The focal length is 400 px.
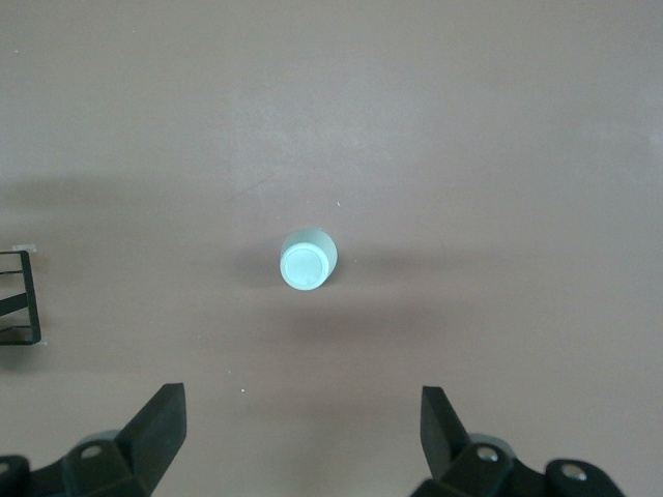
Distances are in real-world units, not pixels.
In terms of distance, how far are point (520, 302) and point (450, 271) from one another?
109 millimetres

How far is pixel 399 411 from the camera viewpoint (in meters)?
0.58

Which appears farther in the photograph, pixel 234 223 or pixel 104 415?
pixel 104 415

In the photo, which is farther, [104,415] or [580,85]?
[104,415]

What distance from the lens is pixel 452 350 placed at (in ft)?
1.85

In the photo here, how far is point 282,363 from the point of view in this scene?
0.57 m

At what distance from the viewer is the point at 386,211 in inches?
21.06

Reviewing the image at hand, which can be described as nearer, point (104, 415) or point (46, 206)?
point (46, 206)

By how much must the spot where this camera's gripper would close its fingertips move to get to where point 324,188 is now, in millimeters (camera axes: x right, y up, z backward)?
(-2, 140, -367)

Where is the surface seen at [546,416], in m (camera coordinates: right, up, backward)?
(0.309, -0.243, -0.579)

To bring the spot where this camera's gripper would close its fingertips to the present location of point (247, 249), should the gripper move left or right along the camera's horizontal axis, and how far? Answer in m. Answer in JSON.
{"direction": "left", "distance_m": 0.107}

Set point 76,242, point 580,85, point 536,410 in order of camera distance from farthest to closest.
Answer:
1. point 536,410
2. point 76,242
3. point 580,85

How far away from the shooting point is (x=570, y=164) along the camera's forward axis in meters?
0.52

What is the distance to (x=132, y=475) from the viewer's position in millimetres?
111

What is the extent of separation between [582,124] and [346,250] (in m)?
0.35

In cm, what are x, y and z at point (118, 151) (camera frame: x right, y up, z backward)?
(-28.3, 12.9, -52.3)

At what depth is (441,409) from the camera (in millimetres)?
127

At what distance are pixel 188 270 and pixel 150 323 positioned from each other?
9.5 centimetres

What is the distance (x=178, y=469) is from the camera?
594 millimetres

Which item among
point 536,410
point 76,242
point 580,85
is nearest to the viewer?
point 580,85

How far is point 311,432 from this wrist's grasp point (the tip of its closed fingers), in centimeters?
46.9

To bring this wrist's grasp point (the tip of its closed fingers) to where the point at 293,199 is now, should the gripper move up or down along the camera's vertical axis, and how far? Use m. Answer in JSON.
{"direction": "up", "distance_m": 0.127}

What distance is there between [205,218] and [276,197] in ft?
0.33

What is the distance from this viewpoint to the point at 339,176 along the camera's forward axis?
52.8 cm

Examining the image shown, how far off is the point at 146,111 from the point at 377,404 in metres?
0.51

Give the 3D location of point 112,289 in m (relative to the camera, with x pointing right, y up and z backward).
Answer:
(-0.307, -0.055, -0.552)

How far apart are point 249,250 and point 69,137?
276 millimetres
